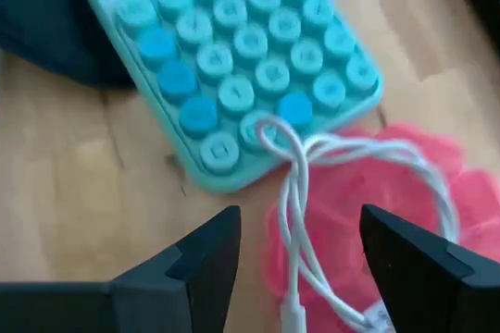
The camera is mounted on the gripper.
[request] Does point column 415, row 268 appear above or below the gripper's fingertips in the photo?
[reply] below
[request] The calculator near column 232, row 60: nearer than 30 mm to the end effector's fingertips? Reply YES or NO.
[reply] NO
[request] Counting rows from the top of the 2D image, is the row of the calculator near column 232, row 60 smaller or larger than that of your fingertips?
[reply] smaller
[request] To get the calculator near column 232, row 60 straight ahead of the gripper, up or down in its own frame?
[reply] up
